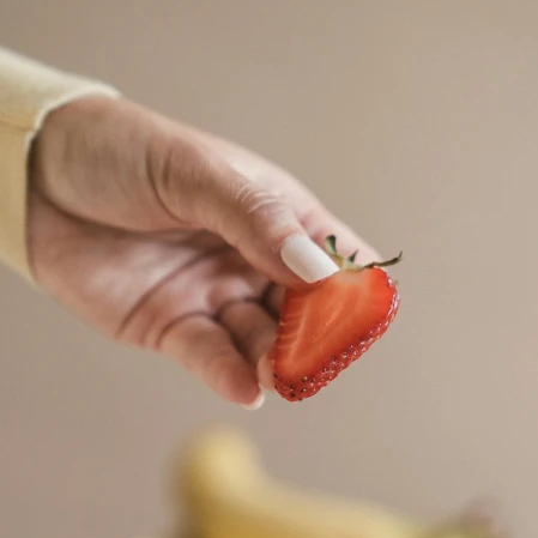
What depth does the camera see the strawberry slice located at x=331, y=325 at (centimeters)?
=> 48.5 centimeters
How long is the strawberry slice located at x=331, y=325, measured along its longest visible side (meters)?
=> 0.048 meters
